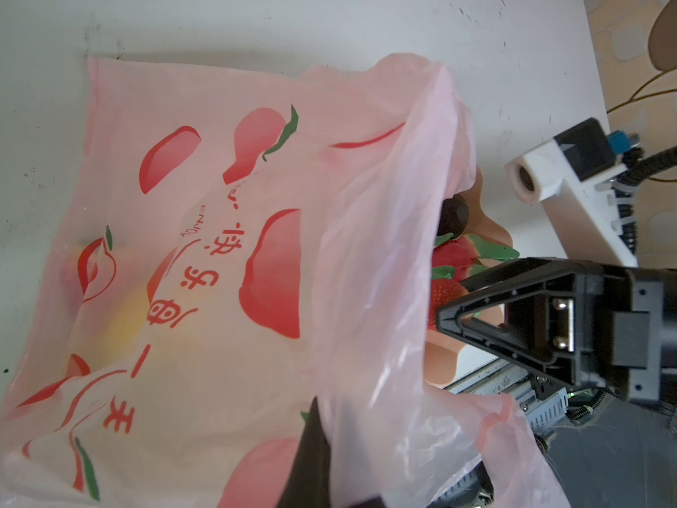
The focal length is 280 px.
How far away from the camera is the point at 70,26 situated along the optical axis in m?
0.26

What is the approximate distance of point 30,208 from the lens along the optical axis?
241mm

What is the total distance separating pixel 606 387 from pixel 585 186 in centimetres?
11.2

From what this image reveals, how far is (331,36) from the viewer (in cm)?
35.3

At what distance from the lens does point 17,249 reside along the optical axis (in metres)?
0.24

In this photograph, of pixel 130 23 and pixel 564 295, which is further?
pixel 130 23

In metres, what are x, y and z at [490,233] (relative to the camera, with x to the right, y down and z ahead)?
(0.195, -0.024, 0.369)

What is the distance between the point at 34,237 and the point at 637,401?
437mm

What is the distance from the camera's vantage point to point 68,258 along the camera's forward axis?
24.4cm

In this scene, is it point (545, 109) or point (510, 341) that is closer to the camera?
point (510, 341)

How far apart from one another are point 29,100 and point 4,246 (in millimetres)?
121

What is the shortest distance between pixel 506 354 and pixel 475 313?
0.03 metres

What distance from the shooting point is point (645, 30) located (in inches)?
20.86

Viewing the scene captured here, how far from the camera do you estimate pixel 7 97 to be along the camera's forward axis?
0.786ft

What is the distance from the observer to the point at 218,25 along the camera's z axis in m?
0.30

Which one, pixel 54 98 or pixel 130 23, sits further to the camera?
pixel 130 23

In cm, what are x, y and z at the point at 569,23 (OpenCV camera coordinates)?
(43.0, -40.2, 53.4)

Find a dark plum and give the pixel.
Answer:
(453, 215)
